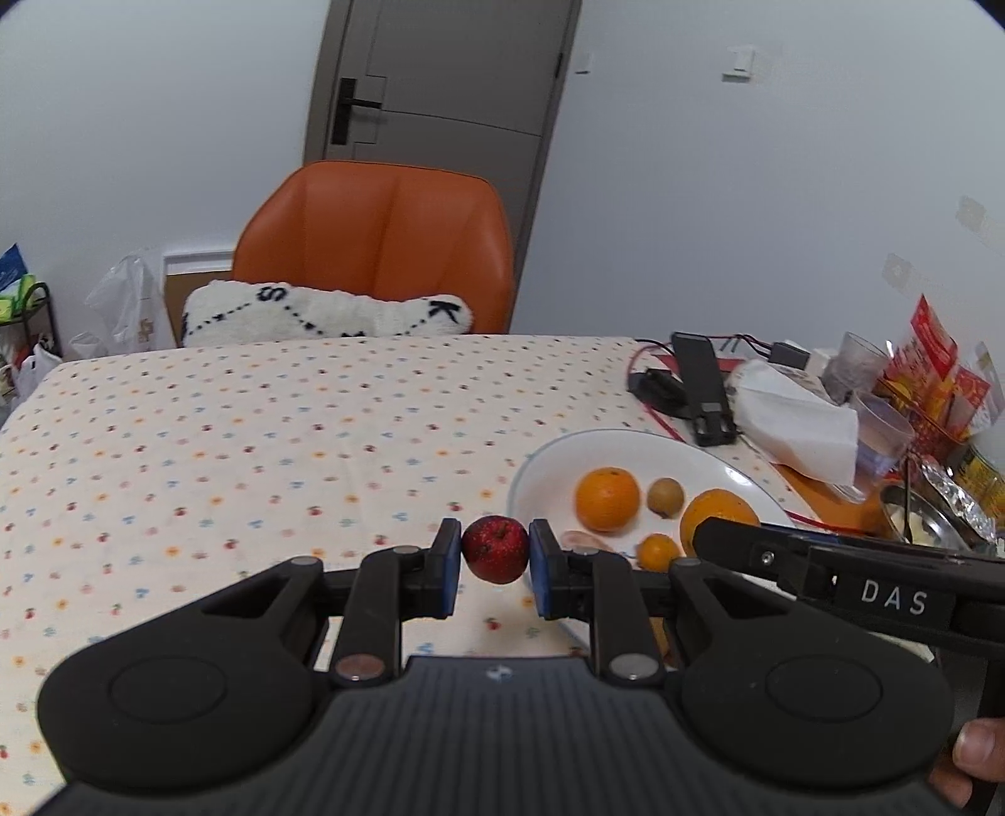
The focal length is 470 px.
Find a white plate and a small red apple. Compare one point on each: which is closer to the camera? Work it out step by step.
White plate: pixel (547, 459), depth ≈ 28.9 cm
Small red apple: pixel (495, 548), depth ≈ 14.2 cm
Compare the depths: 14.2 < 28.9
Closer: small red apple
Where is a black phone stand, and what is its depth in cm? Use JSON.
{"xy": [704, 390], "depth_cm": 42.9}
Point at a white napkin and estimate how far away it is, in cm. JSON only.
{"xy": [792, 421], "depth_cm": 39.3}
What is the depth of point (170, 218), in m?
1.164
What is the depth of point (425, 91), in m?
1.273
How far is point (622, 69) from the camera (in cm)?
112.6
